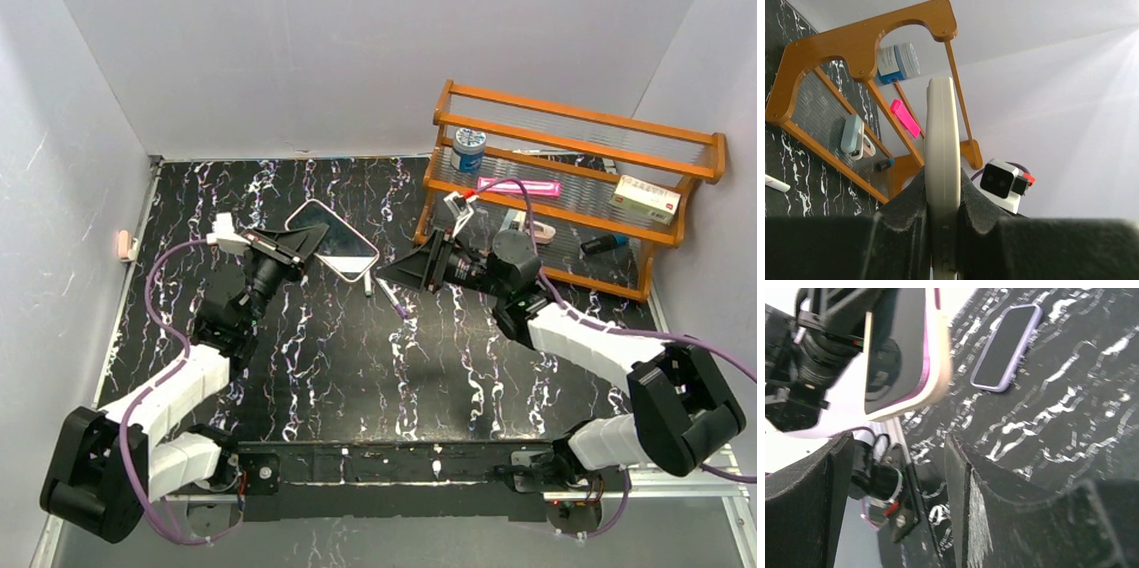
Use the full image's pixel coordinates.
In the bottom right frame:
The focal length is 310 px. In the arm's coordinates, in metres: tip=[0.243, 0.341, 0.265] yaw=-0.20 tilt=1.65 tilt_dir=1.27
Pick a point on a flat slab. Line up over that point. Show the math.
Flat slab: pixel (1005, 346)
Spot straight below the gripper: (1127, 555)
Offset right in the picture ≈ -0.016 m
Offset up in the picture ≈ 0.321 m
Picture right, in the arm's axes = (cos(yaw), sin(yaw)) = (cos(-0.20), sin(-0.20)) = (0.980, -0.199)
Picture up, in the arm's axes = (-sin(yaw), cos(yaw)) = (0.199, 0.980)
Move = offset right * picture right + offset up * picture up = -0.016 * (0.980, -0.199) + 0.321 * (0.199, 0.980) = (0.048, 0.318) m
Goal = tip + move = (0.243, 0.341) + (0.048, 0.318) = (0.291, 0.659) m
Length of the move = sqrt(0.048^2 + 0.318^2) = 0.322 m
Lined up to begin with (within 0.02 m)? 0.322 >= 0.02, so no
